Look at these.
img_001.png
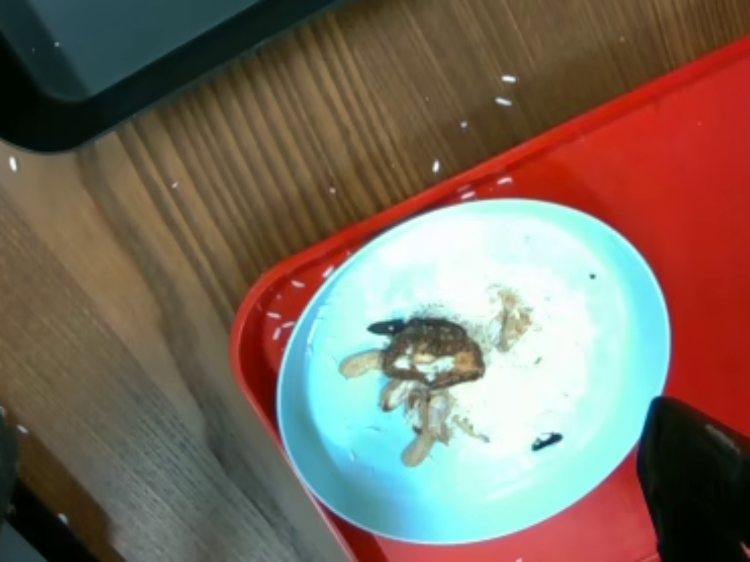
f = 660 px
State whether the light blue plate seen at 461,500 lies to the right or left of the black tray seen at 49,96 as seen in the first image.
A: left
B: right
B
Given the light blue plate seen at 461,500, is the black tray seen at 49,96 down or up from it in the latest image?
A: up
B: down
A
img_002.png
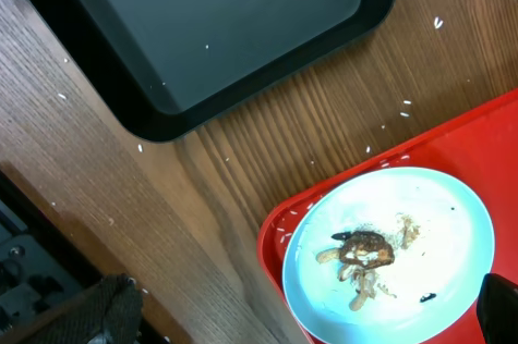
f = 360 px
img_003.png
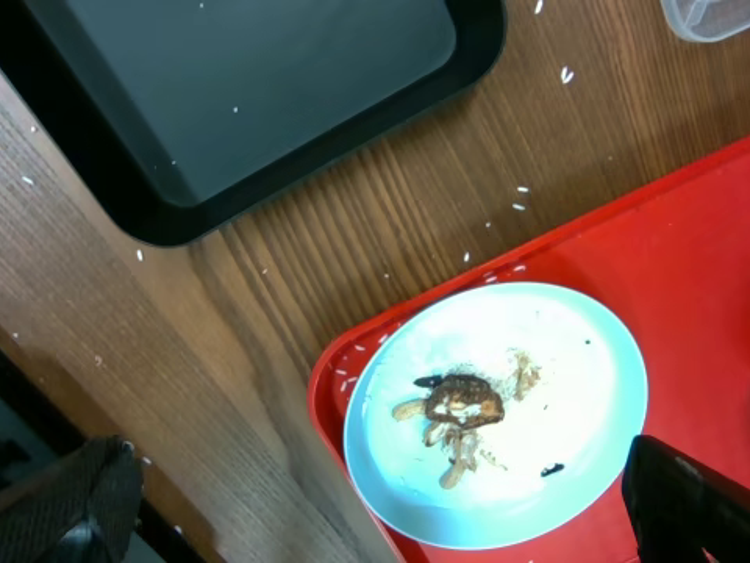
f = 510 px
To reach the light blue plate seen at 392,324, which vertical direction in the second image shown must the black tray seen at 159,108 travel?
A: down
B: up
A
